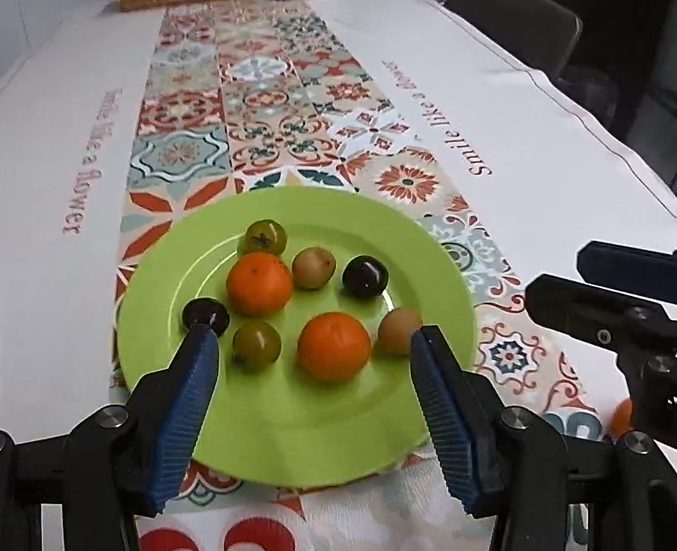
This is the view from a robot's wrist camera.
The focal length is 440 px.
**Which lies at a shorter distance from the camera: pixel (4, 321) or pixel (431, 479)?**
Pretty sure it's pixel (431, 479).

**Depth comparison between pixel (636, 72) and pixel (306, 197): which is farther?**
That would be pixel (636, 72).

**Under 0.2 meters from the camera, pixel (463, 190)?**
No

**What's the as-the-crow-flies distance from pixel (306, 197) to pixel (636, 72)?**
They're about 1.439 meters apart.

**Report the point-to-point distance between pixel (463, 190) and pixel (4, 321).**
Straight line: 0.396 meters.

**Estimate depth: pixel (284, 334).**
The depth is 0.264 meters.

**Using depth, how far is pixel (284, 334) from pixel (431, 479)?**
approx 0.123 meters

